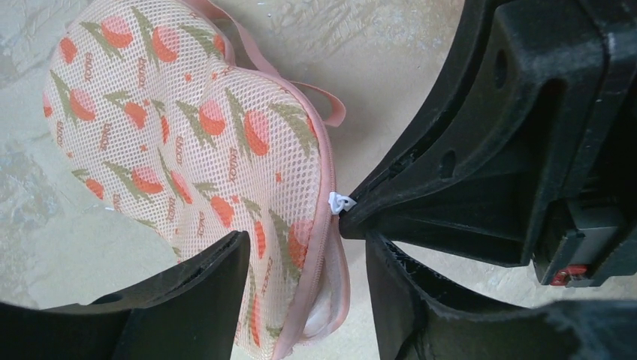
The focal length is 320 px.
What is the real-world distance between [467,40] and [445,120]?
0.083 feet

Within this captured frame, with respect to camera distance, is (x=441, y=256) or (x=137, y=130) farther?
(x=441, y=256)

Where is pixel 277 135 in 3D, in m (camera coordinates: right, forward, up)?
(-0.023, 0.166, 0.025)

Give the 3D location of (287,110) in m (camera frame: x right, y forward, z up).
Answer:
(-0.018, 0.167, 0.038)

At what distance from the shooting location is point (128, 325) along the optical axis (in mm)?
54

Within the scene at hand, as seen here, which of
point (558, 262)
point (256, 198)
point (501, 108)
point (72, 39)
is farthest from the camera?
point (72, 39)

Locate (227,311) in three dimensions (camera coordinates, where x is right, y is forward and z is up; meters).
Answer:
(-0.032, 0.110, -0.044)

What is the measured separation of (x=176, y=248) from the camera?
0.852ft

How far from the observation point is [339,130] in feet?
0.95

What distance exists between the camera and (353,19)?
0.28 m

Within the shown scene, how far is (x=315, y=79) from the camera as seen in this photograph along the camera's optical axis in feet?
0.94

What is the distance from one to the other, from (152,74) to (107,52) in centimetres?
4.1

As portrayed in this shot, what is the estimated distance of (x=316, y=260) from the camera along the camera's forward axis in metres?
0.14

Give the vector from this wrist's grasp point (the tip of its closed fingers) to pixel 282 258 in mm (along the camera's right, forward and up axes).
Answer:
(-12, 3, -11)

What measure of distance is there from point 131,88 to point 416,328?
258 millimetres

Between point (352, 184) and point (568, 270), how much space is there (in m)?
0.20

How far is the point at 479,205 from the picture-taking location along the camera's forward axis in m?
0.12

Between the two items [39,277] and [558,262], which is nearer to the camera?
[558,262]

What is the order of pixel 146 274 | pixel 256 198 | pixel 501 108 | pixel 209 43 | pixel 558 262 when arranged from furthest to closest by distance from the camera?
pixel 146 274 → pixel 209 43 → pixel 256 198 → pixel 558 262 → pixel 501 108

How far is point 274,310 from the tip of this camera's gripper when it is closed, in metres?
0.04

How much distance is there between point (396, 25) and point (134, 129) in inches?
9.23

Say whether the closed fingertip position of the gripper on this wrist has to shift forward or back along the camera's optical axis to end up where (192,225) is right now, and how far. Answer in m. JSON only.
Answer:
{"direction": "forward", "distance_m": 0.095}

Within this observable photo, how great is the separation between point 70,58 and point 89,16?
0.118 feet

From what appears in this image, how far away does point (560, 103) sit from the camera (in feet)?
0.21

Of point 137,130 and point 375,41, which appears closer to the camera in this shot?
point 137,130

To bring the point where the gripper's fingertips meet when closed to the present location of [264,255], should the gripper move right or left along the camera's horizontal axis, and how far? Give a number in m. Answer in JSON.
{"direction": "left", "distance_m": 0.022}

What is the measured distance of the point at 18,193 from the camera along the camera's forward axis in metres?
0.30
